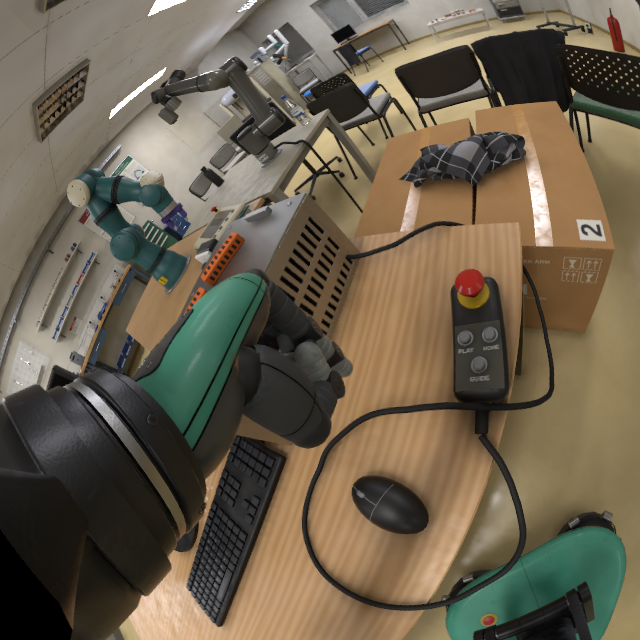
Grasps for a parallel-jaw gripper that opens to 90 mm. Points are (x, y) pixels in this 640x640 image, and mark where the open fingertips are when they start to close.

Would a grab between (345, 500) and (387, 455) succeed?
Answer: No

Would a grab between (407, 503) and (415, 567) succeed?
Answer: No

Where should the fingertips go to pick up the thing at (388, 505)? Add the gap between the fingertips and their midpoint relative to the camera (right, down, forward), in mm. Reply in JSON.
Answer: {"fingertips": [[372, 529], [408, 478]], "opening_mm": 82, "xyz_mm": [86, 226, 282]}

